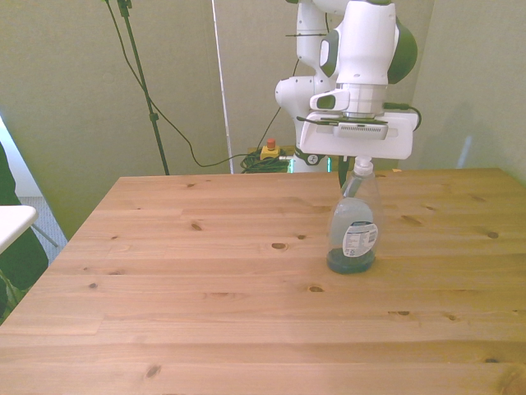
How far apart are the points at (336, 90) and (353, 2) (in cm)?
13.0
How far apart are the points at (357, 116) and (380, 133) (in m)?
0.05
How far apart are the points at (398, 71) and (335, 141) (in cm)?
18.1
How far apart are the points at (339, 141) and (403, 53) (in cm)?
19.6
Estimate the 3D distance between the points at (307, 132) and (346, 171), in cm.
10.4
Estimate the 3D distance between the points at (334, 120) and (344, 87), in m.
0.06
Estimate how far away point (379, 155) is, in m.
0.58
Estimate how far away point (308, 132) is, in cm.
58.4
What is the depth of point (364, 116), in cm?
54.9
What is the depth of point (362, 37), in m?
0.50
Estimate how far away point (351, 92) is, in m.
0.53
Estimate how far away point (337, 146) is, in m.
0.58
